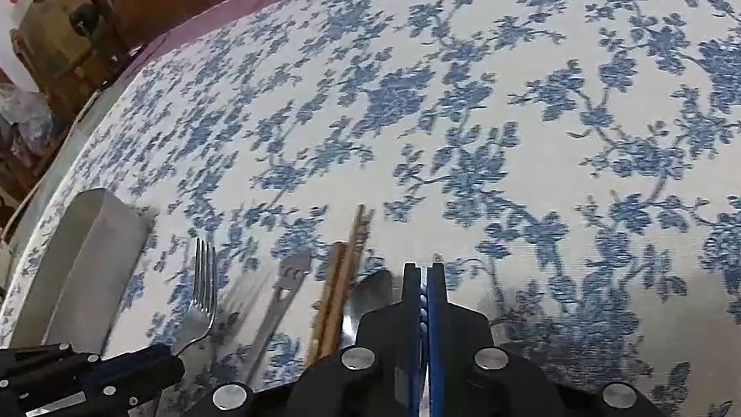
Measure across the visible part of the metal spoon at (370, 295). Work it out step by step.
True size ≈ 3.6 cm
Edges: (341, 328), (391, 273)
Size in pixels = √((391 − 341)² + (328 − 273)²) = 74 px
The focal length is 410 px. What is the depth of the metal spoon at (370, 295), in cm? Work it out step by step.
Depth = focal length × true size / size in pixels = 410 × 3.6 / 74 = 19.9 cm
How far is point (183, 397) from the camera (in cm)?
18.9
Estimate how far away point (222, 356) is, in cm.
19.9
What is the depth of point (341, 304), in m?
0.189
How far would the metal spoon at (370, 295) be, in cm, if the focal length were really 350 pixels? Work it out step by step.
Depth = focal length × true size / size in pixels = 350 × 3.6 / 74 = 17.0 cm
